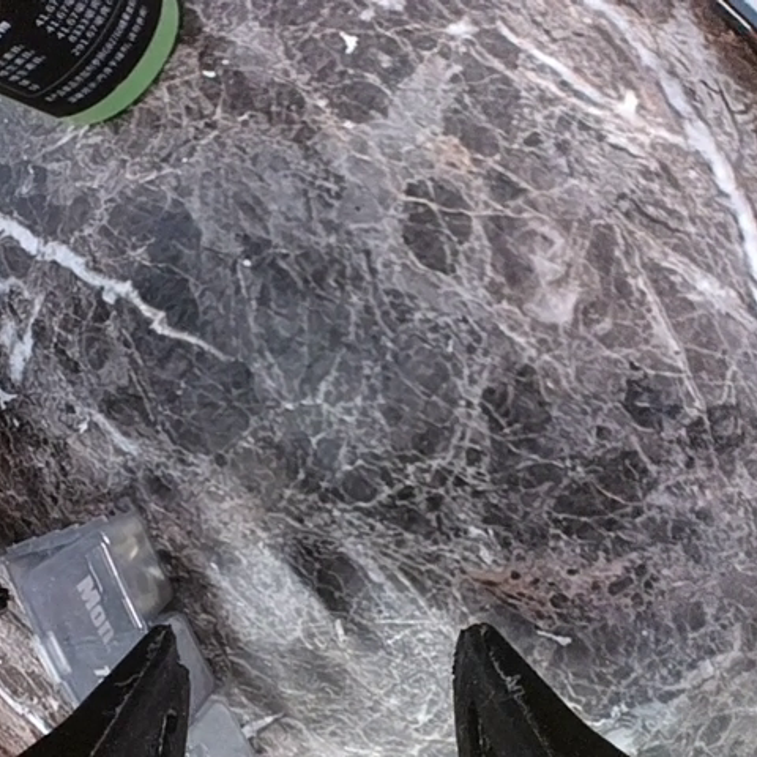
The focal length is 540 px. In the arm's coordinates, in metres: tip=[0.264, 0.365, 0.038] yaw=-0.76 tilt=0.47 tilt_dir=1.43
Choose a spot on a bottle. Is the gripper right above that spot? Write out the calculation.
Bottle: at (76, 59)
Going straight down, the gripper lands at: (352, 598)
Offset right in the image ≈ -0.054 m
Offset up in the image ≈ 0.122 m
Image right, in the arm's axes = (cos(yaw), sin(yaw)) = (cos(-0.76), sin(-0.76)) = (0.725, -0.689)
Image up, in the arm's axes = (-sin(yaw), cos(yaw)) = (0.689, 0.725)
Move = offset right × image right + offset up × image up = -0.054 × (0.725, -0.689) + 0.122 × (0.689, 0.725) = (0.045, 0.126) m
Goal = tip + move = (0.264, 0.365) + (0.045, 0.126) = (0.309, 0.491) m
Length of the move = √(0.045² + 0.126²) = 0.134 m
Lined up (within 0.02 m)? 0.134 ≥ 0.02, so no
